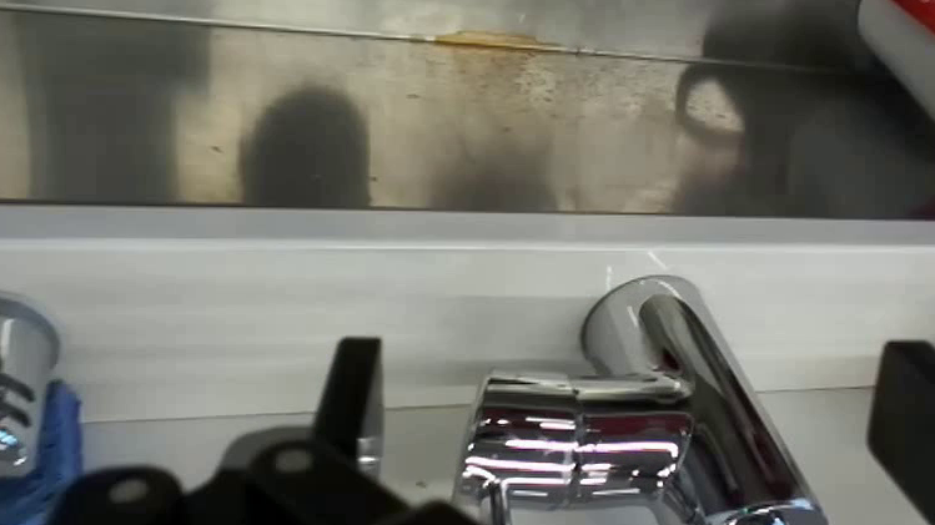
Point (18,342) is 0.016 meters above the counter.
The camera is 0.252 meters above the counter.
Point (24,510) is 0.060 meters above the counter.
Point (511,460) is 0.071 meters above the counter.
